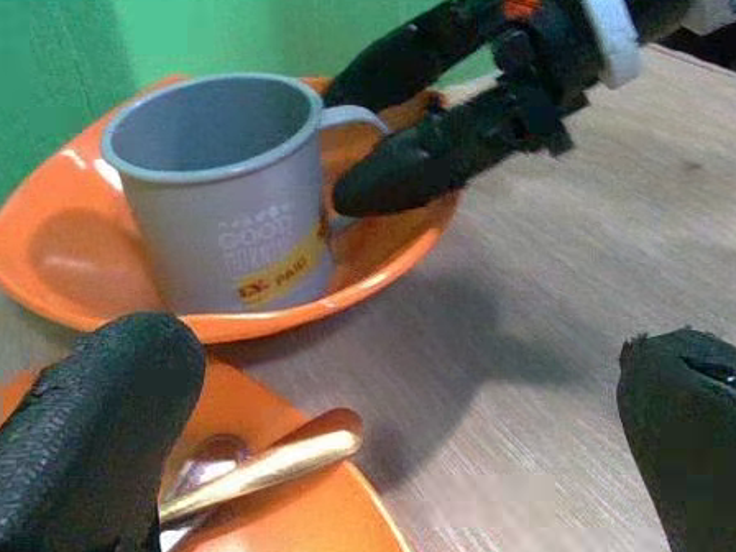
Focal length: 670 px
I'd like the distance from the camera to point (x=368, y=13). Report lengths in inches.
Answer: 15.7 inches
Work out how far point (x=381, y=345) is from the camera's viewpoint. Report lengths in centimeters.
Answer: 27.1 centimeters
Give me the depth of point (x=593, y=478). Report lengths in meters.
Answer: 0.224 meters
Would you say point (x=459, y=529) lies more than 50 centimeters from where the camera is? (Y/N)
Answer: N
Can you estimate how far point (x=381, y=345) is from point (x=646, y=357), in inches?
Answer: 7.1 inches
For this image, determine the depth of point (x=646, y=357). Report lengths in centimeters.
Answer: 9.4 centimeters
